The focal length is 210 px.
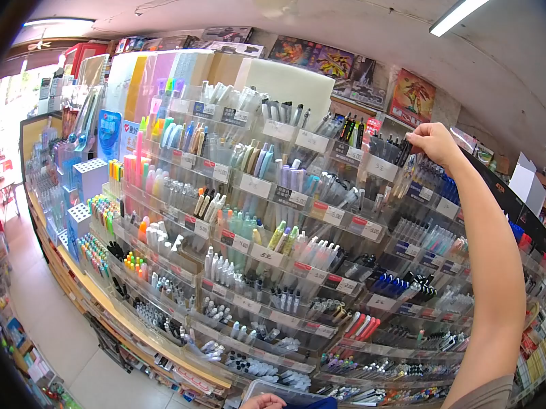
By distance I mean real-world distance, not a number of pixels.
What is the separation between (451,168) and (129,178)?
62.2cm

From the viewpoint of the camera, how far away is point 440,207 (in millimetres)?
315

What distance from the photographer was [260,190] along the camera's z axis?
1.176 feet

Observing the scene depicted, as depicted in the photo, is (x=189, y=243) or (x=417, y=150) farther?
(x=189, y=243)

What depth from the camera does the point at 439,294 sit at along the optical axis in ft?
1.127

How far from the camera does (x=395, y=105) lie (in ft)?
4.723

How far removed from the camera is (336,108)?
1797 mm

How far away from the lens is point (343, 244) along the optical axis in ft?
1.185

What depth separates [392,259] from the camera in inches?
13.55

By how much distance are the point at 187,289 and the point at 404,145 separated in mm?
533

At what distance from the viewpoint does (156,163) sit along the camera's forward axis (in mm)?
430

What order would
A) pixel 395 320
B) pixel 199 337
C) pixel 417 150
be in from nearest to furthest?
1. pixel 417 150
2. pixel 395 320
3. pixel 199 337

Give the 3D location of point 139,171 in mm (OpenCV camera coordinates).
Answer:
(-302, -73, 398)

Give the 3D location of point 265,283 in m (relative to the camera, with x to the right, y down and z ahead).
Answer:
(-0.018, 0.160, 0.406)

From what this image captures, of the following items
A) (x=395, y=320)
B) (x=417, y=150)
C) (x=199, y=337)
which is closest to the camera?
(x=417, y=150)

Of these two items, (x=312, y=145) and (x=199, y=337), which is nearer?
(x=312, y=145)

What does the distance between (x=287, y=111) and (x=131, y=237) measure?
0.439 m

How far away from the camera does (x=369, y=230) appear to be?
0.330m

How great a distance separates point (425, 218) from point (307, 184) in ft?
0.825

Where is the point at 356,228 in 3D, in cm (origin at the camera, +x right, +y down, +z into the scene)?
(14.1, 4.1, 33.7)

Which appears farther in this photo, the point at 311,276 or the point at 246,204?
the point at 246,204

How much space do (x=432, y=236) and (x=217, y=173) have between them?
1.370 ft

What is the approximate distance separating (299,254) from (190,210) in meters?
0.223
